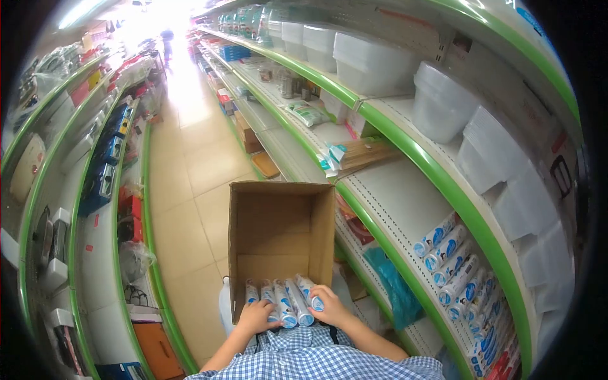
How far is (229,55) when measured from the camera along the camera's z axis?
1.236 meters

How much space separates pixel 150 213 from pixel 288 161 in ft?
4.105

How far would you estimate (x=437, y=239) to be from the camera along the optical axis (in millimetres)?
426

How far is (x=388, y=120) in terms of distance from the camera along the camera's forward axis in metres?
0.327

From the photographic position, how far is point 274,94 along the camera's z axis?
0.906m

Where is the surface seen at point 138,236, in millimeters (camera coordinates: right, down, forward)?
(-1057, 292, 996)

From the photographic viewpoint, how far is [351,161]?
1.910 ft

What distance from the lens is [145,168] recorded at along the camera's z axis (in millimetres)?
1481

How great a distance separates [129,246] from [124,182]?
68.9 centimetres

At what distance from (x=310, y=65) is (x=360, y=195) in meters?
0.415

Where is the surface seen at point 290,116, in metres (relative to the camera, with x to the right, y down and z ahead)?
(-0.013, -0.323, 0.770)

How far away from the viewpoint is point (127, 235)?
956 millimetres

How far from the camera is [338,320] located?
0.379m

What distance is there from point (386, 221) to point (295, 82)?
787 mm

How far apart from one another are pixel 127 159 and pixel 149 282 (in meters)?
1.266

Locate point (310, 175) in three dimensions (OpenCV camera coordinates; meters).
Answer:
(0.083, -0.091, 0.934)

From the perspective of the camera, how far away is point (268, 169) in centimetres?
139.0

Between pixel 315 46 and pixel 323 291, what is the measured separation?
623 millimetres
